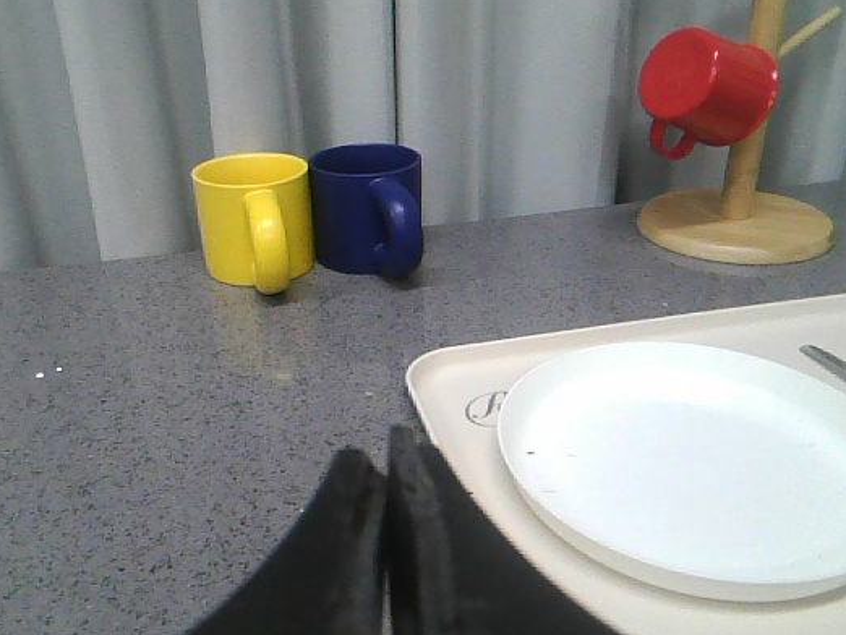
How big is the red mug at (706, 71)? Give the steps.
Physical span: about 8.5 cm
Endpoints: (697, 28), (723, 144)
Apparent span = sqrt((723 - 697)^2 + (144 - 28)^2) = 119 px
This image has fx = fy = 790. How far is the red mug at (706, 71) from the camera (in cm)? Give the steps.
Distance from the camera = focal length * physical span / apparent span = 790 * 8.5 / 119 = 56.4 cm
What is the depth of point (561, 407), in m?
0.438
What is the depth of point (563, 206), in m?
0.728
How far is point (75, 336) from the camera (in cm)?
55.1
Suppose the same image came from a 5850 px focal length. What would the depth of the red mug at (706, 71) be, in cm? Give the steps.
Distance from the camera = focal length * physical span / apparent span = 5850 * 8.5 / 119 = 417.9 cm
